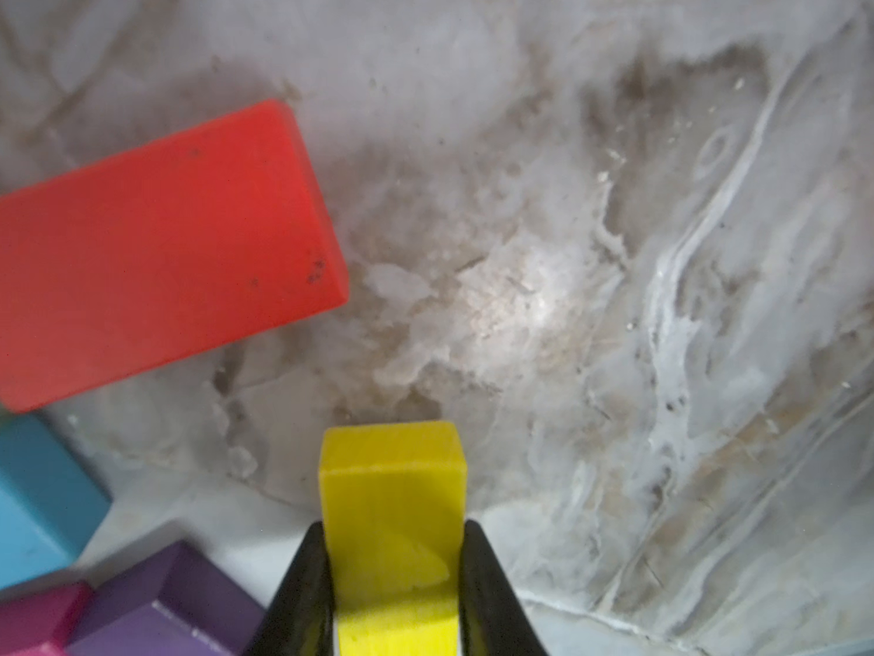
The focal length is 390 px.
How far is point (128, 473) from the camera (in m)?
0.090
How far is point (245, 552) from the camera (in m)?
0.103
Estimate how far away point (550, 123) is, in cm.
7.0
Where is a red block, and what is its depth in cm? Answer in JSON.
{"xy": [171, 248], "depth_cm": 5.9}
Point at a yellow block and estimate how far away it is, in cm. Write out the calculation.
Pixel: (393, 470)
Edges: (325, 538), (462, 538)
Apparent span = 462 - 325 = 137 px
True span ≈ 2.8 cm
Depth = focal length · true span / apparent span = 390 · 2.8 / 137 = 8.0 cm
